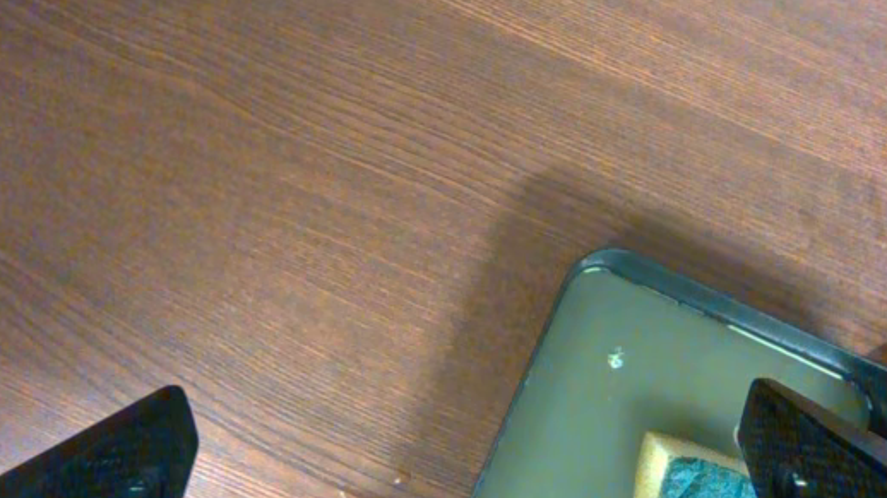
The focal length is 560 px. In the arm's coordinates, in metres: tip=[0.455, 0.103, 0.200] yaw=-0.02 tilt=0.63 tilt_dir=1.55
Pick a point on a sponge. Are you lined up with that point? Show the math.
Sponge: at (694, 488)
Spot straight below the gripper: (468, 345)
Gap right in the picture ≈ 0.106 m
Gap up in the picture ≈ -0.064 m
Picture right, in the arm's axes = (cos(yaw), sin(yaw)) = (cos(-0.02), sin(-0.02)) = (1.000, -0.020)
Picture up, in the arm's axes = (-sin(yaw), cos(yaw)) = (0.020, 1.000)
Move = gap right · picture right + gap up · picture up = 0.106 · (1.000, -0.020) + (-0.064) · (0.020, 1.000) = (0.105, -0.066) m
Target = tip + move = (0.455, 0.103) + (0.105, -0.066) = (0.560, 0.037) m
Distance to move = √(0.105² + (-0.066)²) = 0.124 m
Lined up (within 0.02 m)? 0.124 ≥ 0.02, so no
